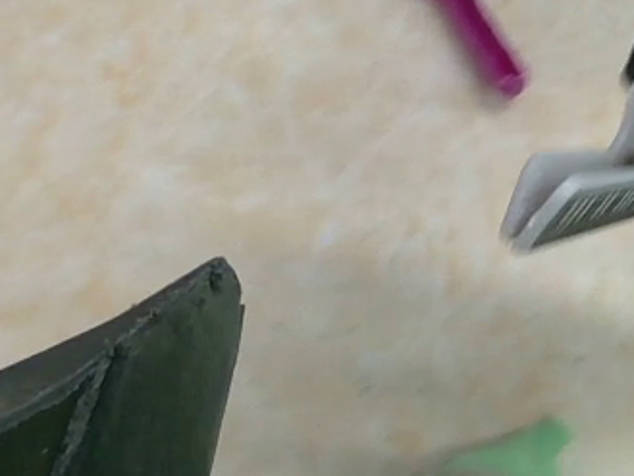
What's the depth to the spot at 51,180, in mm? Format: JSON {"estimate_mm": 540}
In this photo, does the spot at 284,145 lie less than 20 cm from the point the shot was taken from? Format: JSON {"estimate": false}
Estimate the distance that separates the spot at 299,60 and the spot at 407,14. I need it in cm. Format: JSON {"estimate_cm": 9.2}
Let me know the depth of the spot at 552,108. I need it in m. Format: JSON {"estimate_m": 0.528}
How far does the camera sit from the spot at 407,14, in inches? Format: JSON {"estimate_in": 22.4}
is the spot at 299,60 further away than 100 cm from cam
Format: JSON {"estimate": false}
